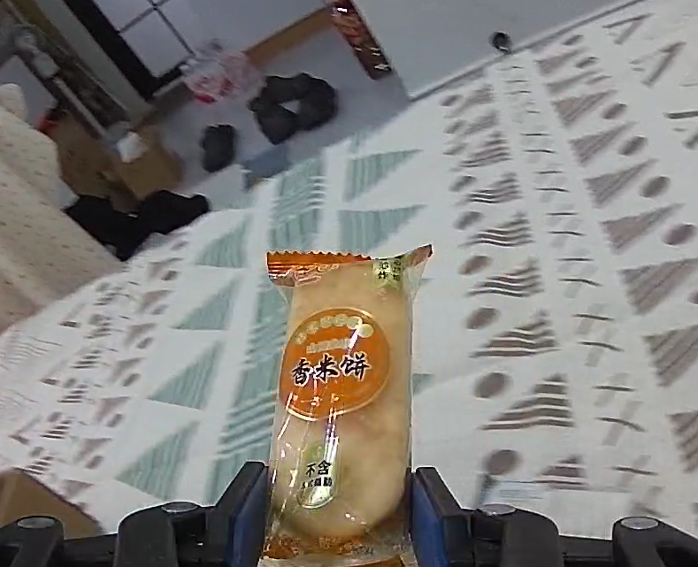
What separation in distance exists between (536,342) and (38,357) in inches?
23.66

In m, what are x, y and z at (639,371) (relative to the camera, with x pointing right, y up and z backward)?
(0.135, -0.040, -0.284)

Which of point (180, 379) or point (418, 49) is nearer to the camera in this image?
point (180, 379)

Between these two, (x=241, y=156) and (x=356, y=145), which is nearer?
(x=356, y=145)

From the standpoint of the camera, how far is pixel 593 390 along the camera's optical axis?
29.3 centimetres

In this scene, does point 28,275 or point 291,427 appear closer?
point 291,427

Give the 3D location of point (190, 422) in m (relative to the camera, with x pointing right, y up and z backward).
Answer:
(-0.112, -0.098, -0.451)

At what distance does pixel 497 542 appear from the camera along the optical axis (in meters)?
0.093

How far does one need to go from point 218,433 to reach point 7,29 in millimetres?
3222

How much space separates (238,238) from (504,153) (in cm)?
26.9

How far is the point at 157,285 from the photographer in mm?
648

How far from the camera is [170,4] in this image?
304.1 centimetres

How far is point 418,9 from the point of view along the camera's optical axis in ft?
4.704

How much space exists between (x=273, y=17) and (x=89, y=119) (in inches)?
44.25

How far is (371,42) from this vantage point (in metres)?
1.818

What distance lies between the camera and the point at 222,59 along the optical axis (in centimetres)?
252.5

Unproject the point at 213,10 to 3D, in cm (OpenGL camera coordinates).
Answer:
(-56.5, 116.1, -258.9)

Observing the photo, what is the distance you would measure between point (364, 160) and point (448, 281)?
8.20 inches

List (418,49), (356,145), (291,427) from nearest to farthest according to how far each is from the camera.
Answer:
(291,427)
(356,145)
(418,49)

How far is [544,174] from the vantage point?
0.423m

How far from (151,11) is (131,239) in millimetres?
1972

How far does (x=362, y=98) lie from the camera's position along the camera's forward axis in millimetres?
1867

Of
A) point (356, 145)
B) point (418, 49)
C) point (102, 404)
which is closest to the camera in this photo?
point (102, 404)
